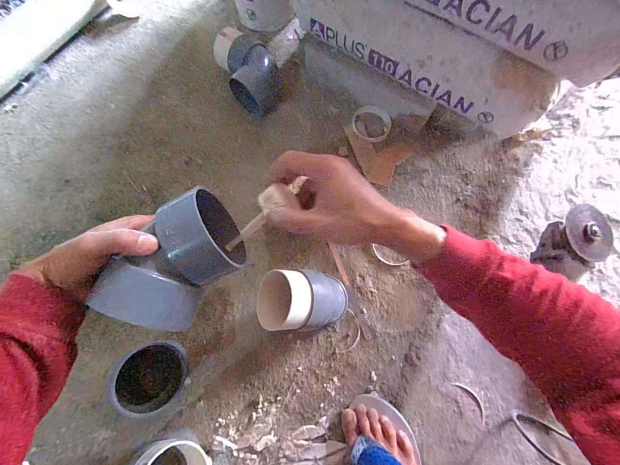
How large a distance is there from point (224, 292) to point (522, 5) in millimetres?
681

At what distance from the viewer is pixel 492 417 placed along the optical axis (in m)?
0.44

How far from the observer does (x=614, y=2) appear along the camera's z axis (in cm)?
34.8

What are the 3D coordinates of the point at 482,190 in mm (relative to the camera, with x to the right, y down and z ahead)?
(388, -95, 600)

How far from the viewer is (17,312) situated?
0.22 m

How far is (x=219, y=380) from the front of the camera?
0.50 meters

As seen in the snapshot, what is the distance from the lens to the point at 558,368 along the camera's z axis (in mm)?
213

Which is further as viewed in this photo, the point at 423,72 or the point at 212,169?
the point at 212,169

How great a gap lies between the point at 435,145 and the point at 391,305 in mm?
390

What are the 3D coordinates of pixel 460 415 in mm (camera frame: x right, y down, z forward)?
(249, 302, 441)

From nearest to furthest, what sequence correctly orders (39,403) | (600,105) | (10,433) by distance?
(10,433)
(39,403)
(600,105)

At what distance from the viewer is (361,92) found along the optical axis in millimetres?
623

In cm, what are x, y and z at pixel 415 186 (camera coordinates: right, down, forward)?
(24.1, -10.6, 60.9)

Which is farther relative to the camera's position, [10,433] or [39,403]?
[39,403]

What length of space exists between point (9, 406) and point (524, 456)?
659mm

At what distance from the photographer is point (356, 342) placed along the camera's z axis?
1.658 feet

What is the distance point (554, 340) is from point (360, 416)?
33.5cm

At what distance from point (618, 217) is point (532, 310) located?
57.0cm

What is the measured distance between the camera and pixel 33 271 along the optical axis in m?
0.23

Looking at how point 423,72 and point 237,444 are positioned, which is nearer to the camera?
point 237,444

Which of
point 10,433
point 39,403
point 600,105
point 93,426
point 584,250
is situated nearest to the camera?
point 10,433

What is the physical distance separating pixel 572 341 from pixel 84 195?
0.84m

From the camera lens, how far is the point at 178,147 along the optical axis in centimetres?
64.7
